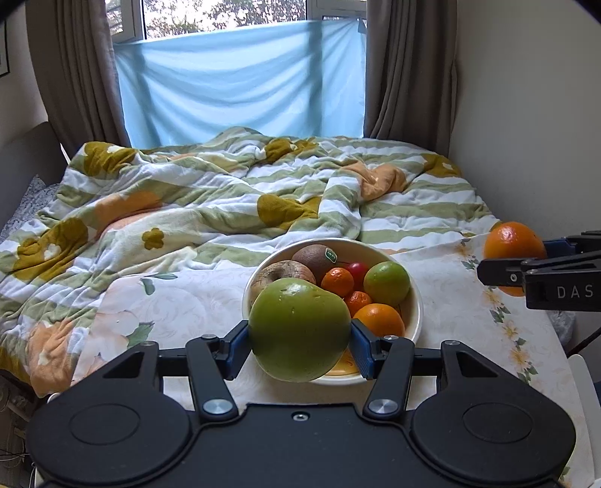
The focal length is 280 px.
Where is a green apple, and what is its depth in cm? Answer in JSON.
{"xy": [299, 330], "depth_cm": 11.2}
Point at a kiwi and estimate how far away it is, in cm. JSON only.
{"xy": [314, 257], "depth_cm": 32.2}
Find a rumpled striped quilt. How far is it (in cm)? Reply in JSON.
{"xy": [210, 195], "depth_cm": 80.4}
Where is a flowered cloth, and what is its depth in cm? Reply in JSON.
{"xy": [187, 296], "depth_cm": 34.3}
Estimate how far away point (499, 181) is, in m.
0.863
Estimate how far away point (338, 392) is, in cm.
25.2
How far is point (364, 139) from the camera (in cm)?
117.0
